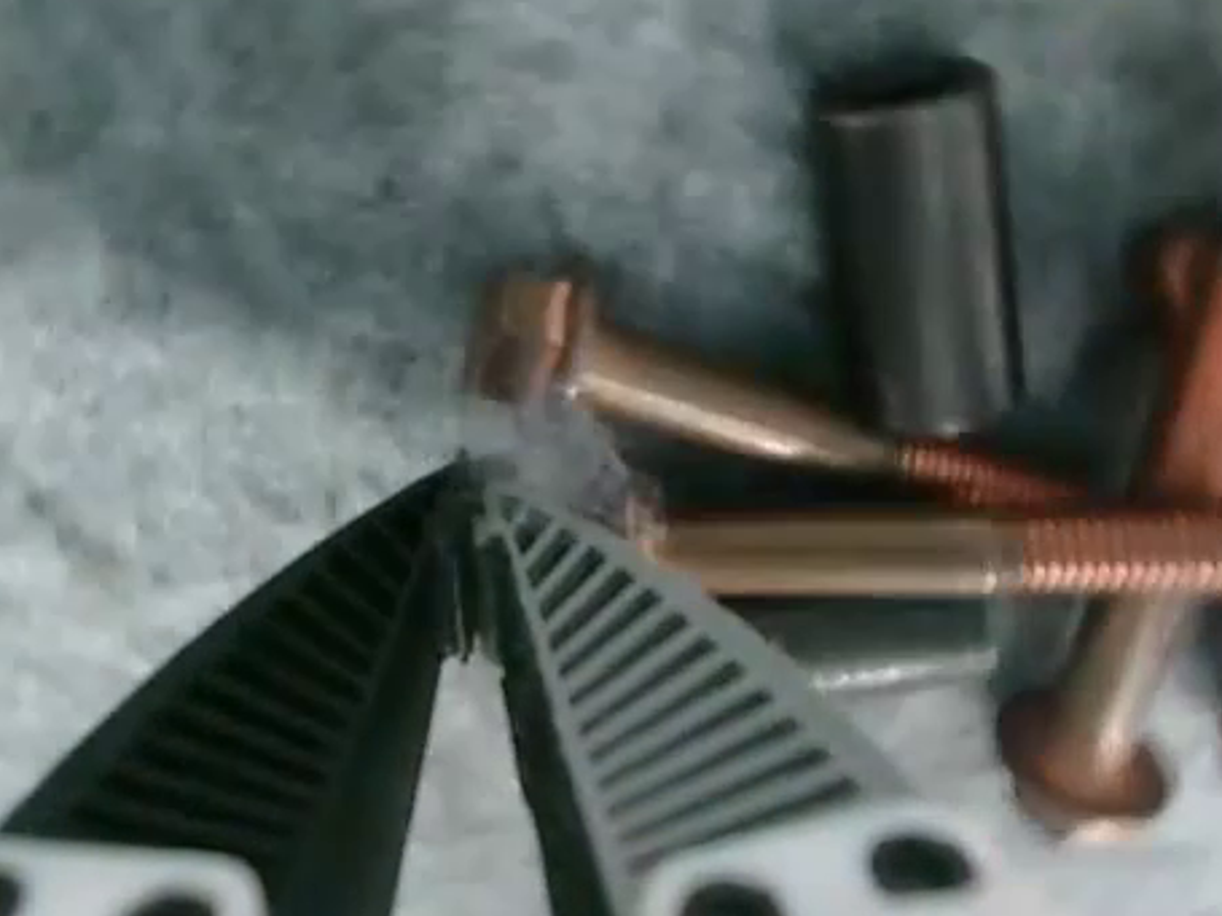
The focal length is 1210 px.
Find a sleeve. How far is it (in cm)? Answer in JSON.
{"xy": [911, 237], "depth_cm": 11.8}
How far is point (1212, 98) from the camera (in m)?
0.12
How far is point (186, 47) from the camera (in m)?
0.12
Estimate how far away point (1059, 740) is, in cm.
14.0
